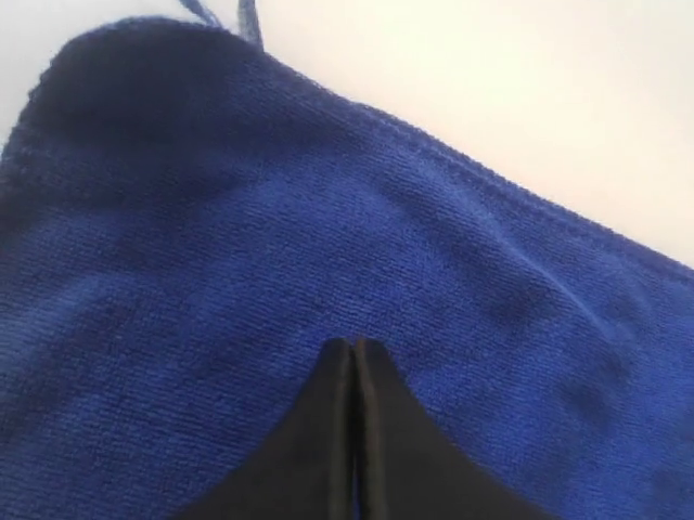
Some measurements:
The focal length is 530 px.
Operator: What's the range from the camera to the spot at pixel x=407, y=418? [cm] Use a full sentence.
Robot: Along the camera's viewing axis, the spot at pixel x=407, y=418 is 8.3 cm out.
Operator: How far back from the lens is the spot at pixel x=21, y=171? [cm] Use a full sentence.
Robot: The spot at pixel x=21, y=171 sits 13.7 cm from the camera.
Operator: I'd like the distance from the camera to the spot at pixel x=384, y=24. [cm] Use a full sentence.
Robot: Along the camera's viewing axis, the spot at pixel x=384, y=24 is 19.4 cm out.
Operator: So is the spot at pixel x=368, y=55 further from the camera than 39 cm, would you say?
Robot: no
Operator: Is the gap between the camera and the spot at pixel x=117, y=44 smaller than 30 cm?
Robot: yes
